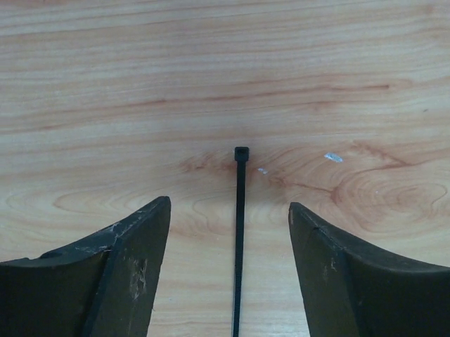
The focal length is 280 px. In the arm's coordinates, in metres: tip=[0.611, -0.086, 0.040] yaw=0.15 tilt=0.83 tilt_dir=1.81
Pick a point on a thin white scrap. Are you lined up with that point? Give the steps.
Thin white scrap: pixel (330, 156)
Going straight down, the gripper lands at: (230, 201)
Offset right in the picture ~ 0.056 m
Offset up in the picture ~ 0.028 m
Picture right, in the arm's axes = (cos(yaw), sin(yaw)) = (cos(0.15), sin(0.15)) = (0.989, 0.149)
Picture up, in the arm's axes = (-sin(yaw), cos(yaw)) = (-0.149, 0.989)
Move = offset right * picture right + offset up * picture up = 0.056 * (0.989, 0.149) + 0.028 * (-0.149, 0.989) = (0.051, 0.036) m
Target = tip + move = (0.611, -0.086) + (0.051, 0.036) = (0.662, -0.050) m
Length of the move = sqrt(0.051**2 + 0.036**2) = 0.062 m
Lined up (within 0.02 m)? 0.062 >= 0.02, so no
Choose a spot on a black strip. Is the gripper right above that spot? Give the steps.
Black strip: pixel (241, 152)
Going straight down, the gripper lands at: (230, 201)
Offset right in the picture ~ 0.006 m
Offset up in the picture ~ 0.028 m
Picture right, in the arm's axes = (cos(yaw), sin(yaw)) = (cos(0.15), sin(0.15)) = (0.989, 0.149)
Picture up, in the arm's axes = (-sin(yaw), cos(yaw)) = (-0.149, 0.989)
Move = offset right * picture right + offset up * picture up = 0.006 * (0.989, 0.149) + 0.028 * (-0.149, 0.989) = (0.002, 0.029) m
Target = tip + move = (0.611, -0.086) + (0.002, 0.029) = (0.613, -0.057) m
Length of the move = sqrt(0.002**2 + 0.029**2) = 0.029 m
Lined up (within 0.02 m)? 0.029 >= 0.02, so no
